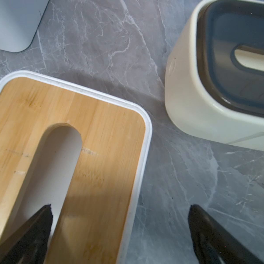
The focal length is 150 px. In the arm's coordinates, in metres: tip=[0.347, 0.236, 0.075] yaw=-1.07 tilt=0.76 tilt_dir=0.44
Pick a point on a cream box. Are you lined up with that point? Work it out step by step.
Cream box: pixel (234, 102)
Spot straight below the gripper: (121, 211)
Error right in the picture ≈ 0.084 m
Error up in the picture ≈ 0.073 m
Picture right, in the arm's axes = (cos(yaw), sin(yaw)) = (cos(-1.07), sin(-1.07)) = (0.480, -0.877)
Picture up, in the arm's axes = (-sin(yaw), cos(yaw)) = (0.877, 0.480)
Move = error right × picture right + error up × picture up = 0.084 × (0.480, -0.877) + 0.073 × (0.877, 0.480) = (0.104, -0.039) m
New position = tip + move = (0.347, 0.236) + (0.104, -0.039) = (0.451, 0.197) m
Distance to move = √(0.104² + (-0.039)²) = 0.111 m
Lined up (within 0.02 m)? 0.111 ≥ 0.02, so no
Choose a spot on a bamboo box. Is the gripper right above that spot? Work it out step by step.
Bamboo box: pixel (24, 128)
Spot straight below the gripper: (121, 211)
Error right in the picture ≈ -0.074 m
Error up in the picture ≈ 0.053 m
Picture right, in the arm's axes = (cos(yaw), sin(yaw)) = (cos(-1.07), sin(-1.07)) = (0.480, -0.877)
Picture up, in the arm's axes = (-sin(yaw), cos(yaw)) = (0.877, 0.480)
Move = error right × picture right + error up × picture up = -0.074 × (0.480, -0.877) + 0.053 × (0.877, 0.480) = (0.011, 0.090) m
New position = tip + move = (0.347, 0.236) + (0.011, 0.090) = (0.358, 0.326) m
Distance to move = √(0.011² + 0.090²) = 0.091 m
Lined up (within 0.02 m)? 0.091 ≥ 0.02, so no
